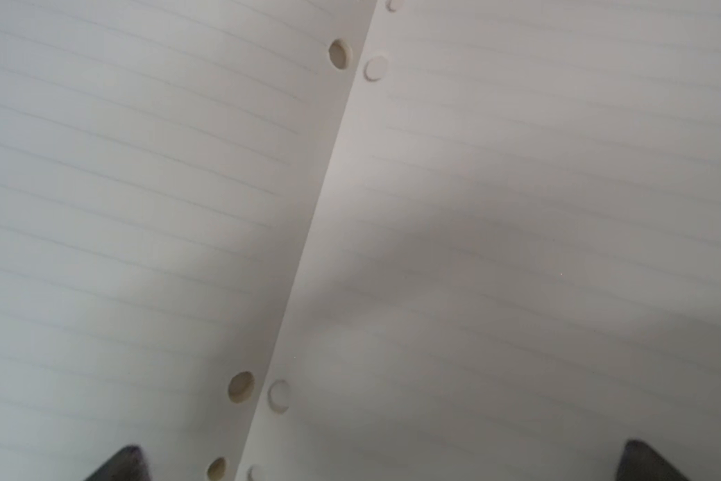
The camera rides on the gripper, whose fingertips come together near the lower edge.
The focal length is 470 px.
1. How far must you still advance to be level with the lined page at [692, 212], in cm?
About 2.8 cm.
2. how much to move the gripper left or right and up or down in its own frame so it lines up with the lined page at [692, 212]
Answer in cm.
Right: 6.5 cm / up: 4.2 cm.
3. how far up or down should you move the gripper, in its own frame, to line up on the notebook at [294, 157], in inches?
Up: 1.7 in.
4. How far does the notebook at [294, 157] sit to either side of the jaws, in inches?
Left: 1.0 in.
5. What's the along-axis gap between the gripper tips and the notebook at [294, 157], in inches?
About 2.2 in.
